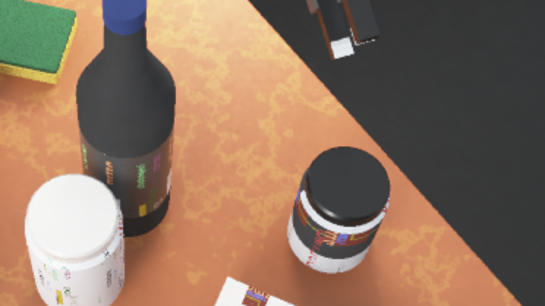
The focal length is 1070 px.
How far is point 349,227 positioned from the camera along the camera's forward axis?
87.4 centimetres

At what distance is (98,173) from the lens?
0.852 meters

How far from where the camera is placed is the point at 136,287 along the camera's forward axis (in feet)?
3.043

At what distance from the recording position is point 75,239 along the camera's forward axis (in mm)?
803
